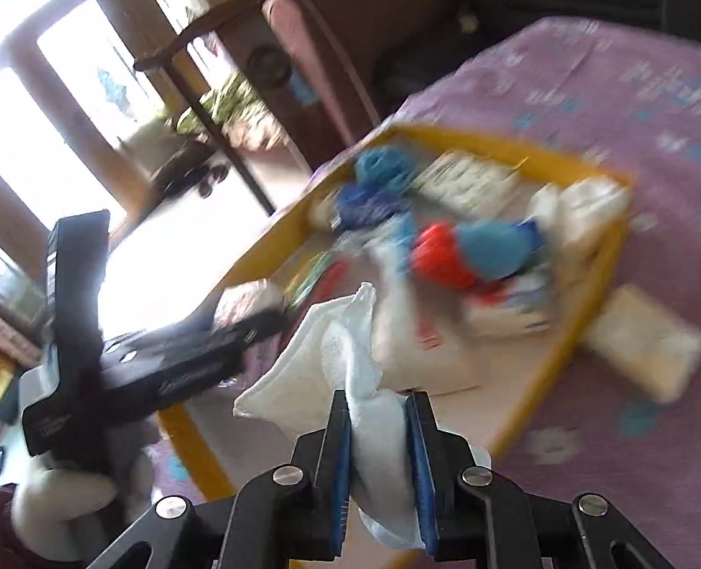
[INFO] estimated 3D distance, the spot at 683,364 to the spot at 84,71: 326.2 cm
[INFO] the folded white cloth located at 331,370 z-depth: 13.6 cm
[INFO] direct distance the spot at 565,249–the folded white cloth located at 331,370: 16.6 cm
